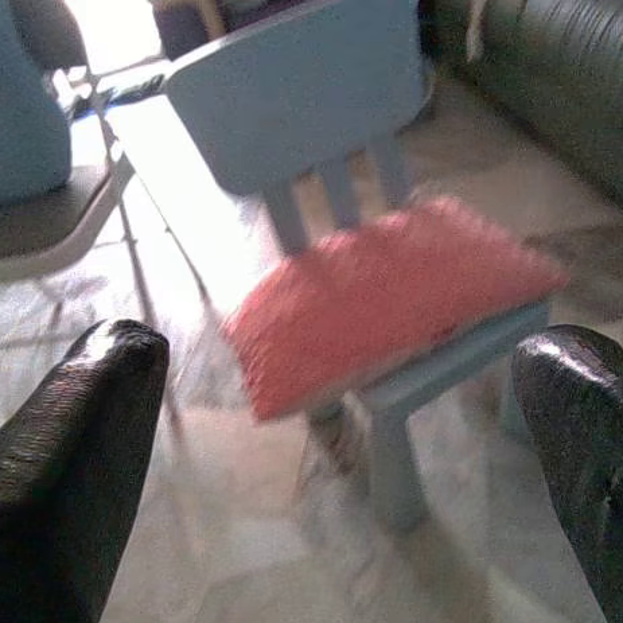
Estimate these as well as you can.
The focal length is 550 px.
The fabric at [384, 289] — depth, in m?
0.685 meters.
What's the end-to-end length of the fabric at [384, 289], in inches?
15.8 inches.
